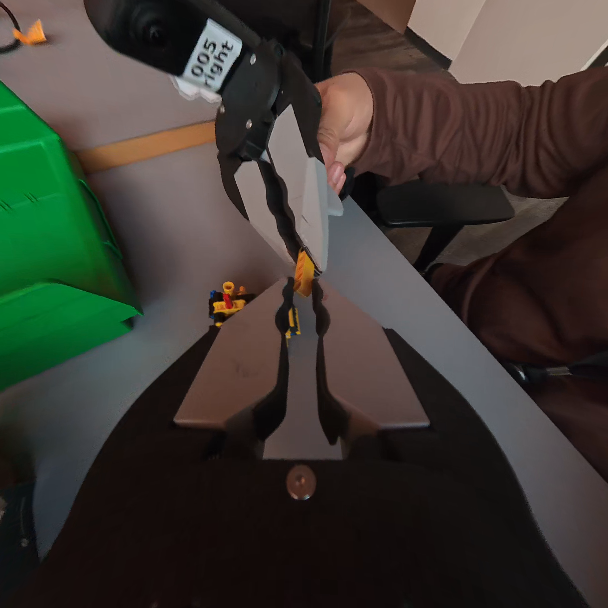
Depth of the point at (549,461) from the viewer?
About 8.6 inches from the camera.

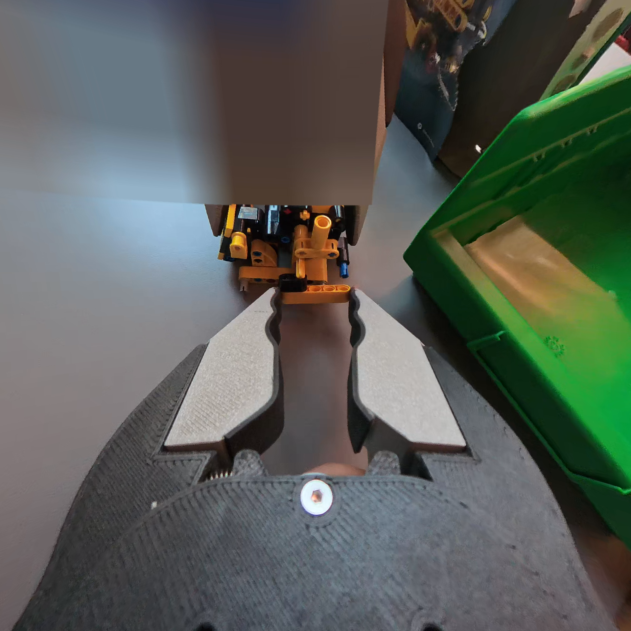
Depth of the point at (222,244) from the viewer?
About 5.6 inches from the camera.

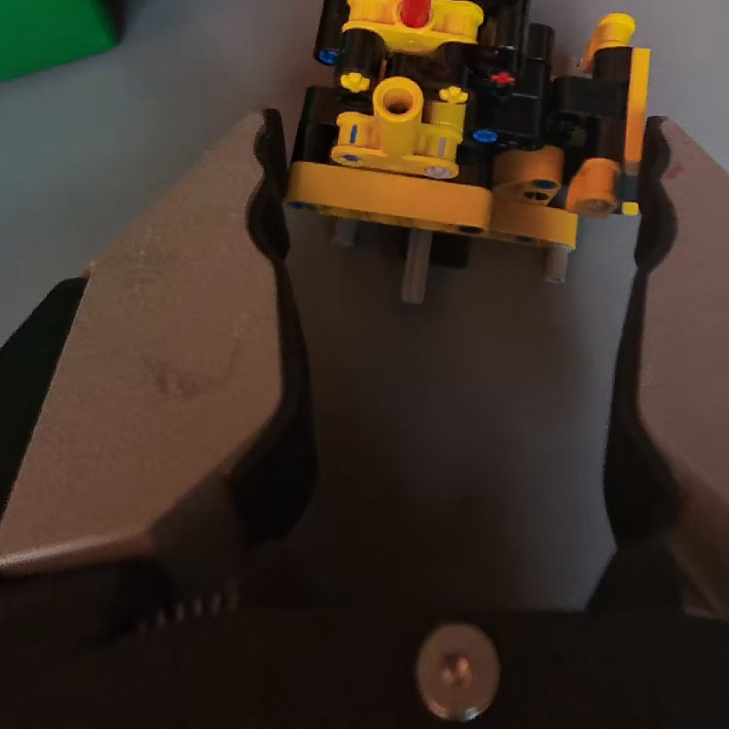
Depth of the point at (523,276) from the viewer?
About 6.2 inches from the camera.

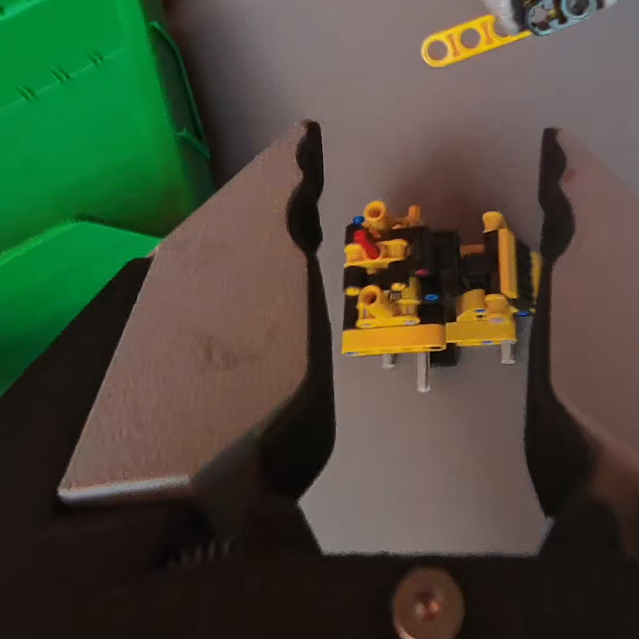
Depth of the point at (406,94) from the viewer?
About 11.4 inches from the camera.

